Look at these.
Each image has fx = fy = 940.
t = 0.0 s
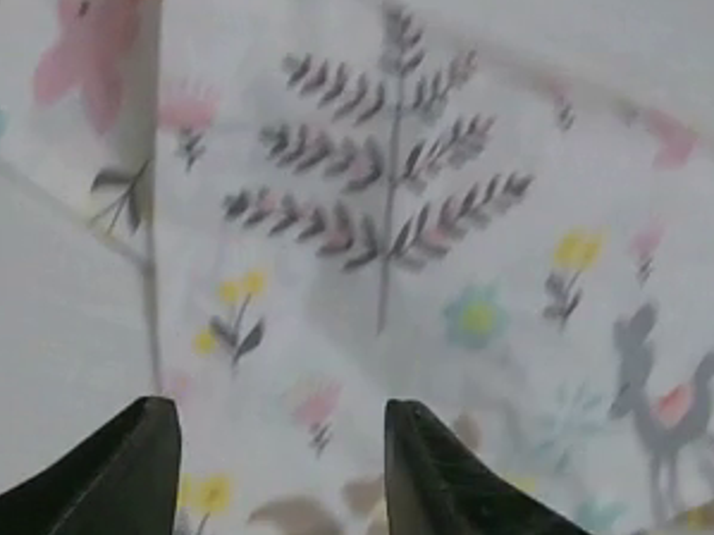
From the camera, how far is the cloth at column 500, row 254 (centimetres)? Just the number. 35.6
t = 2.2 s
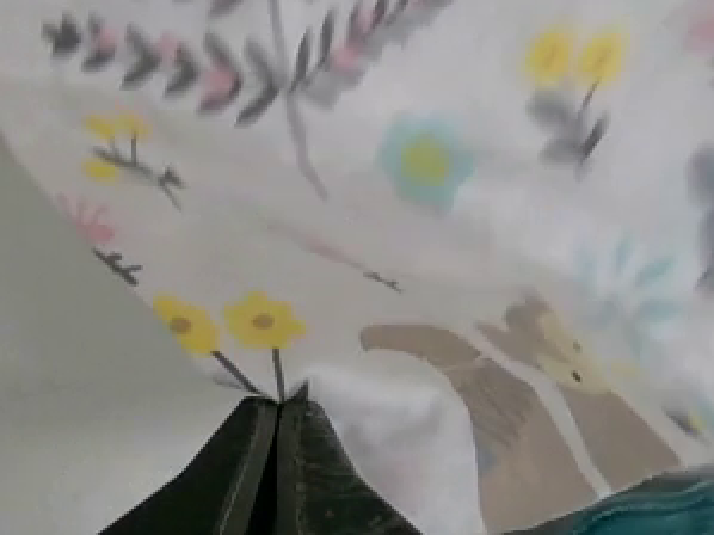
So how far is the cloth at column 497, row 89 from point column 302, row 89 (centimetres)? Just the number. 5.3
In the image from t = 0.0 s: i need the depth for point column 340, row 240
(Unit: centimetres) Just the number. 32.5
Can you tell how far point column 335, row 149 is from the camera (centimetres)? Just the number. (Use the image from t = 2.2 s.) 25.4
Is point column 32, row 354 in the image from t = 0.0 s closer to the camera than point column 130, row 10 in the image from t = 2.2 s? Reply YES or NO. NO
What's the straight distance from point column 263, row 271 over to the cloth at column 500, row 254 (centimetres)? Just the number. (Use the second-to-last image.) 9.6
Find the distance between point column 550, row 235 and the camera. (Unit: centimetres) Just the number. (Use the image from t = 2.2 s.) 25.5
